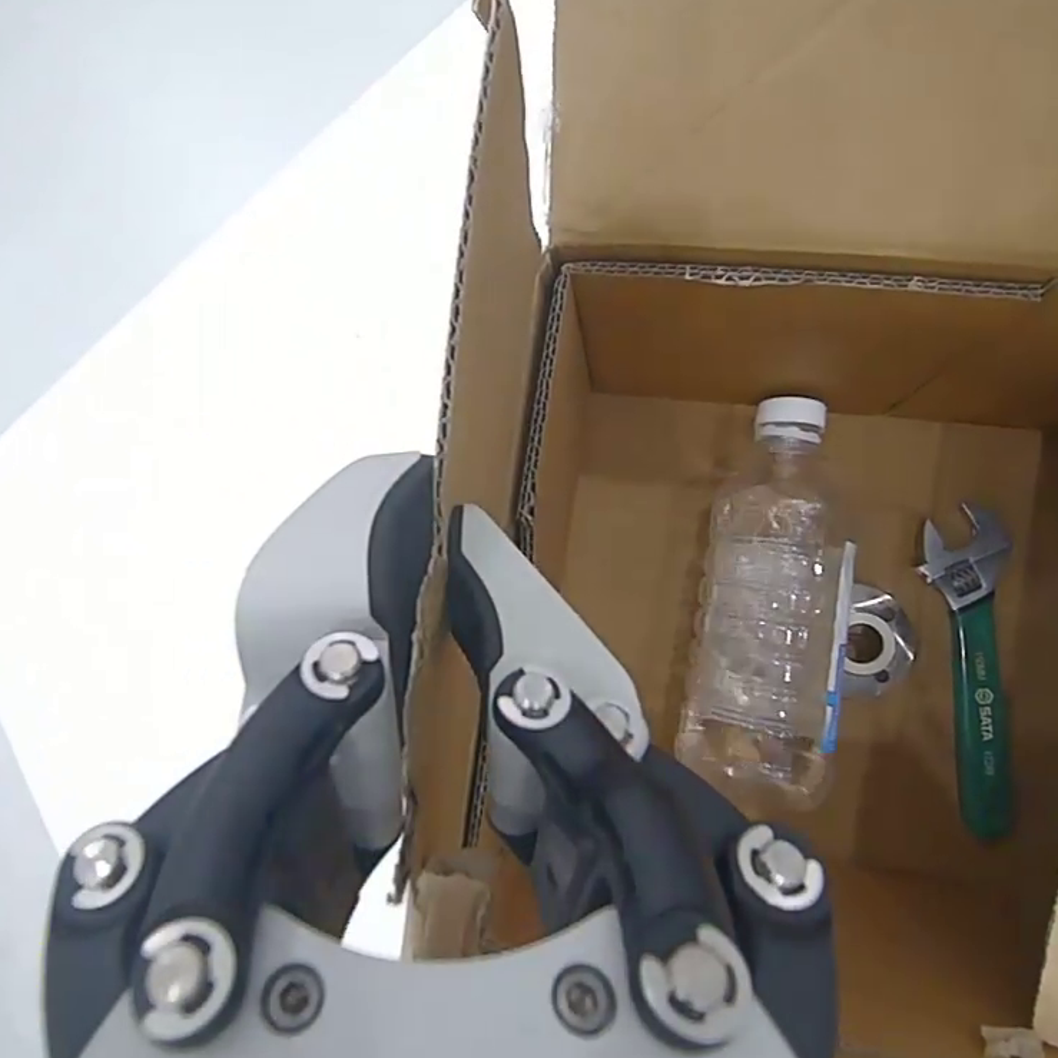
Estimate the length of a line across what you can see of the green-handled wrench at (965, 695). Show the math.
Real size ≈ 13.5 cm
Edge pixels: (964, 504), (966, 828)
Apparent size = sqrt((966 - 964)^2 + (828 - 504)^2) = 324 px
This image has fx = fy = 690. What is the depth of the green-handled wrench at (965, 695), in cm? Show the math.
Distance from the camera = focal length * real size / apparent size = 690 * 13.5 / 324 = 28.8 cm
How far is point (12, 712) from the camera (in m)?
0.514
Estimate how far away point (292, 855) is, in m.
0.079
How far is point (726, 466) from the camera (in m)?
0.312
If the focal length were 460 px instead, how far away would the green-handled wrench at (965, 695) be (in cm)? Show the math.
Distance from the camera = focal length * real size / apparent size = 460 * 13.5 / 324 = 19.2 cm
